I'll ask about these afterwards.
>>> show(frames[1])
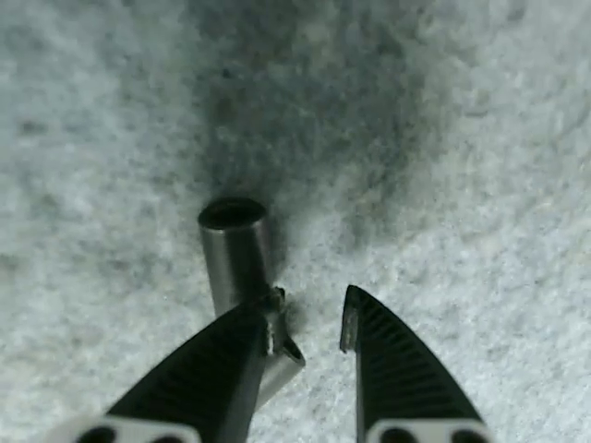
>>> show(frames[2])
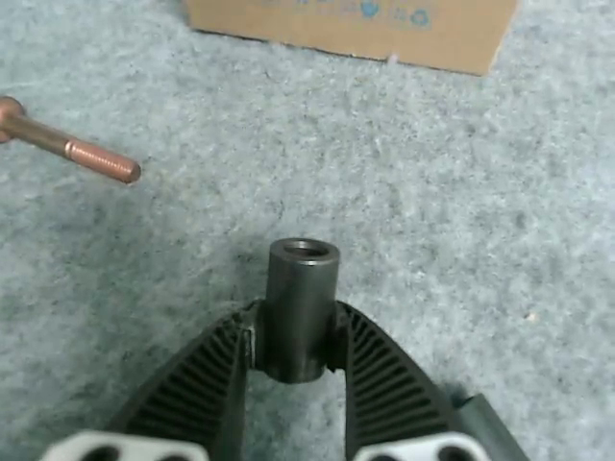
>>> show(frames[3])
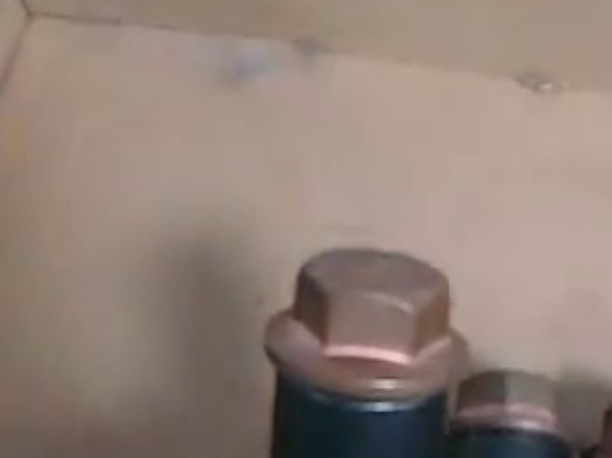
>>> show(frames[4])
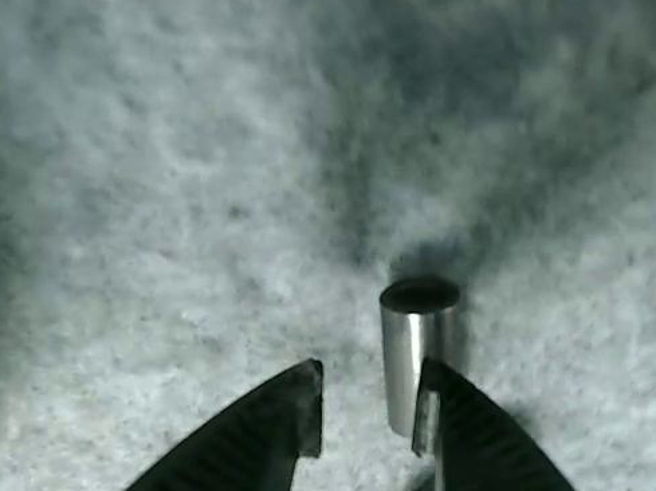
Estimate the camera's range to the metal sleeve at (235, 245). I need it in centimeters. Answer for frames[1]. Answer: about 12.3 cm
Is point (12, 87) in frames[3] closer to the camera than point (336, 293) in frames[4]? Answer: no
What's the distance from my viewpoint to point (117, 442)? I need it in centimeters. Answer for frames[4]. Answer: about 15.3 cm
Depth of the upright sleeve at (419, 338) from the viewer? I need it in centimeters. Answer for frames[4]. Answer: about 13.1 cm
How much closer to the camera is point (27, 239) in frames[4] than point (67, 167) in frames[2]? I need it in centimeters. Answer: 5.1 cm
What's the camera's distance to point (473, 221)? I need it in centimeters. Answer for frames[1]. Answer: about 16.7 cm
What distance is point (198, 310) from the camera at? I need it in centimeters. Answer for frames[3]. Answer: about 17.4 cm
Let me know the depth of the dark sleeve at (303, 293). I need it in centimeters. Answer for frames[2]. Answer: about 10.9 cm
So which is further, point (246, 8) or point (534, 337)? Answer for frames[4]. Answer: point (534, 337)
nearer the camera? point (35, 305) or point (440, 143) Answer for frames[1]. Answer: point (35, 305)
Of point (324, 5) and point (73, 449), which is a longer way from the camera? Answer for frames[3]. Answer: point (324, 5)
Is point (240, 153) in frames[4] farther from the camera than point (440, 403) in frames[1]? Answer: yes
